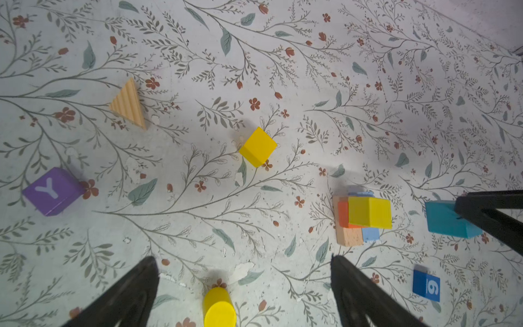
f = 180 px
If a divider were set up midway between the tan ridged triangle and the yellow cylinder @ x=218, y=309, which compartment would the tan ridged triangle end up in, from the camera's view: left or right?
left
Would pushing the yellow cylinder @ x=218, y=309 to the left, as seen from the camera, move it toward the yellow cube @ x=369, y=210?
no
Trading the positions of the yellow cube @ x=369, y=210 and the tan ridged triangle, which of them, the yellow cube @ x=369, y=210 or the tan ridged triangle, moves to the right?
the tan ridged triangle
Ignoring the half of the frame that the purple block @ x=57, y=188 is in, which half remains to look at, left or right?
right
